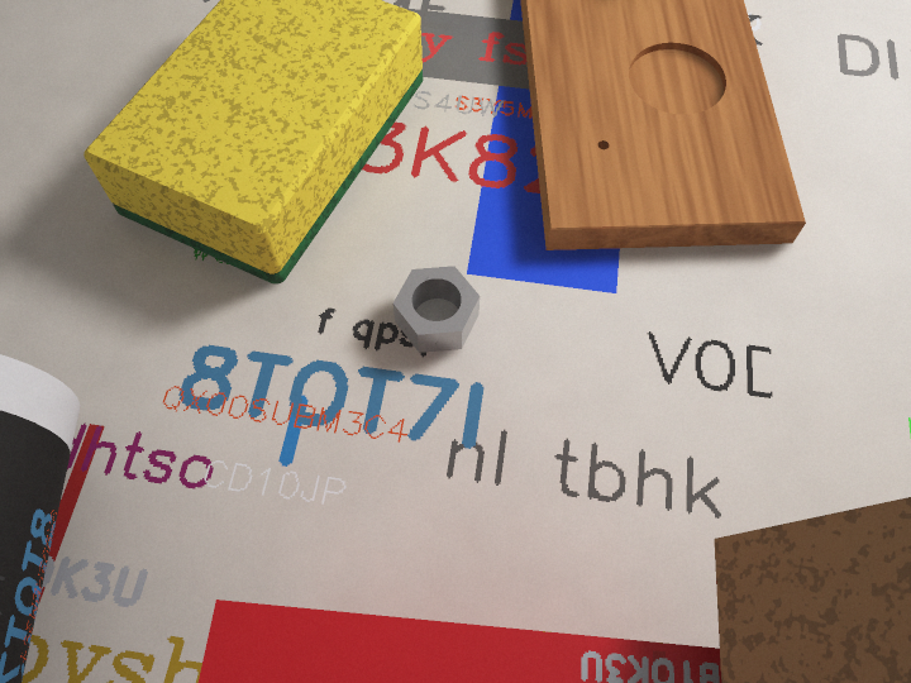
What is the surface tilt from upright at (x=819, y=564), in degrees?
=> 31 deg
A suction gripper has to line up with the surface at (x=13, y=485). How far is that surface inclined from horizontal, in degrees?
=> 65 deg
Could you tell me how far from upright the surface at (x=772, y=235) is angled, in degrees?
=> 0 deg
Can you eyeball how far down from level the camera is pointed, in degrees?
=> 63 deg
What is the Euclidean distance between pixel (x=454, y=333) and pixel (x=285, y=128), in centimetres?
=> 9 cm
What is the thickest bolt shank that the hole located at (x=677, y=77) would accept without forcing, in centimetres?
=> 4 cm
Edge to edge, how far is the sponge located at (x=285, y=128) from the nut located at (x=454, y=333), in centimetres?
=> 4 cm
